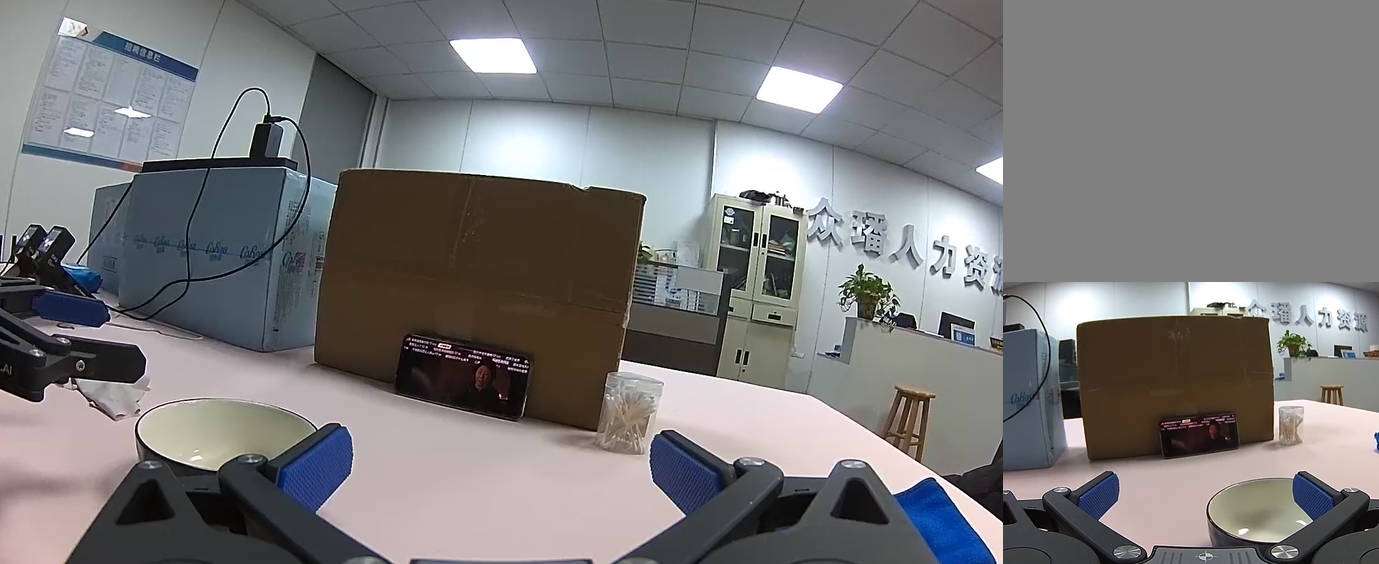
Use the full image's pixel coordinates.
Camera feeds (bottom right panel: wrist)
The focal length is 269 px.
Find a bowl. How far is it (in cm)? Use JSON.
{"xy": [1255, 515], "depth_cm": 24.6}
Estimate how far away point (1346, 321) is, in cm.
483.8
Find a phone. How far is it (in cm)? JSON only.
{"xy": [1199, 434], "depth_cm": 54.2}
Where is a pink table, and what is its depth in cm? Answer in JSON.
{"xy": [1171, 477], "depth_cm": 42.7}
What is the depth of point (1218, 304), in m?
3.96
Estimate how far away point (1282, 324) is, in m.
4.53
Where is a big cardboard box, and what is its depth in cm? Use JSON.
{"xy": [1174, 383], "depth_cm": 54.0}
